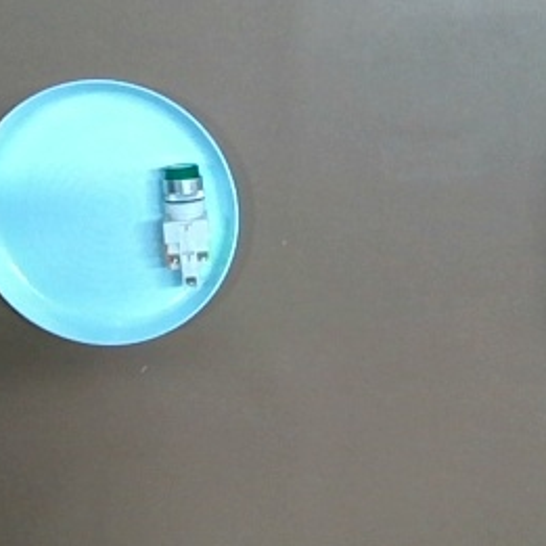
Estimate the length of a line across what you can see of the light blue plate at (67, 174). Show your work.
Real span ≈ 18.4 cm
Edge pixels: (102, 80), (102, 344)
Span in the image = 344 - 80 = 264 px
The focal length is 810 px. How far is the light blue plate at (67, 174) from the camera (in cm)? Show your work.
Distance from the camera = focal length · real span / span in the image = 810 · 18.4 / 264 = 56.5 cm
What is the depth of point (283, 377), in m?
0.601
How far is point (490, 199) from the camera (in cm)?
56.3
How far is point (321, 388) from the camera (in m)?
0.603
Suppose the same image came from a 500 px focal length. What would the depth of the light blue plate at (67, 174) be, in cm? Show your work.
Distance from the camera = focal length · real span / span in the image = 500 · 18.4 / 264 = 34.8 cm
